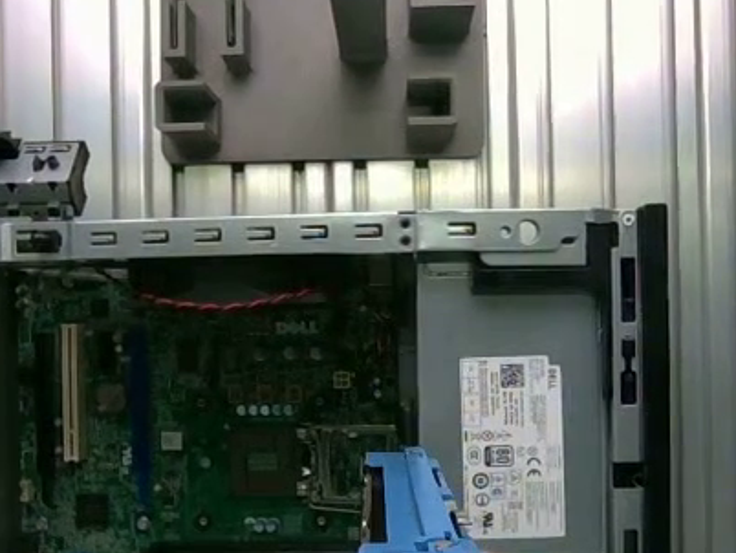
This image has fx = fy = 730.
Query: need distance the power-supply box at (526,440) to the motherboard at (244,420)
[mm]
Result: 206
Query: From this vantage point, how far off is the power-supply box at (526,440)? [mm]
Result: 302
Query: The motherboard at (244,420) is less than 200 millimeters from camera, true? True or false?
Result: false
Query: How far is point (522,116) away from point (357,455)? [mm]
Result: 241
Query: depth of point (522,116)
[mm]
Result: 476
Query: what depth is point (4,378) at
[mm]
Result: 446
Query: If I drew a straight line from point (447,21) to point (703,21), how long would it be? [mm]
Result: 170
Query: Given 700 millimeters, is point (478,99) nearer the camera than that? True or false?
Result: true
